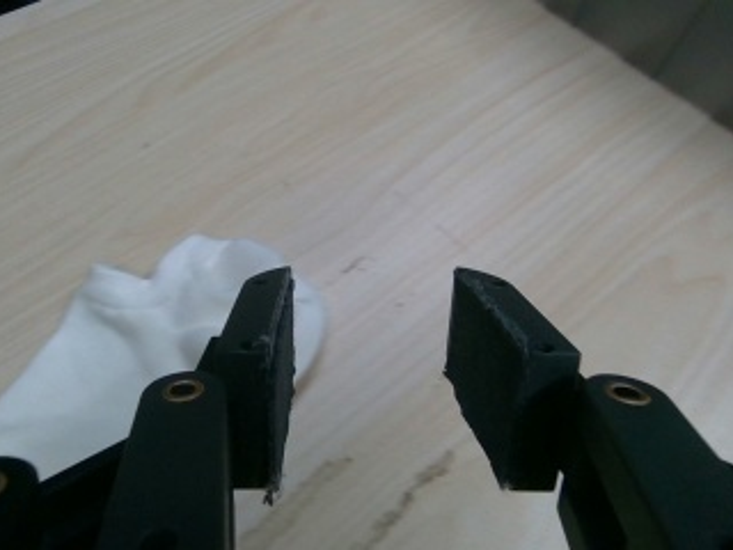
Of the white sock at column 120, row 344 and pixel column 653, row 429, the camera is closer to pixel column 653, row 429.
The distance from the camera to pixel column 473, row 145 is 25.6 cm.
Pixel column 596, row 46 appears at a camera distance of 30.6 cm.
Of pixel column 14, row 106 and pixel column 305, row 44, the lower depth value goes to pixel column 14, row 106.
The image puts pixel column 711, row 289 at a depth of 22.7 cm.
From the viewpoint of this photo, pixel column 706, row 131 is 27.7 cm away.
